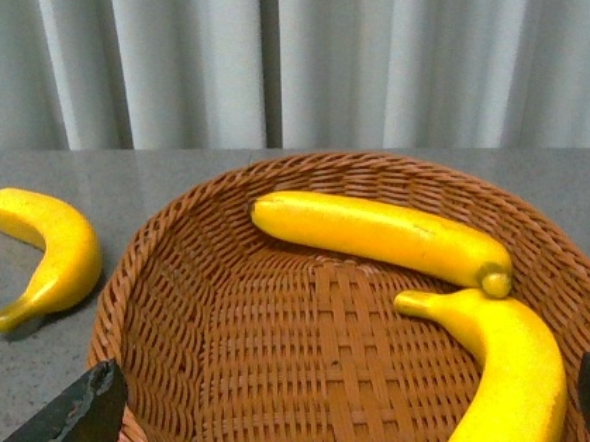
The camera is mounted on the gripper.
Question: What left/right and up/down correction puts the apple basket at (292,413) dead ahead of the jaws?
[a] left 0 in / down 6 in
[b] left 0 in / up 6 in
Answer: [a] left 0 in / down 6 in

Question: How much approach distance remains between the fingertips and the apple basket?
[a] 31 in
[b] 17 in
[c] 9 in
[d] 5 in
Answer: [d] 5 in

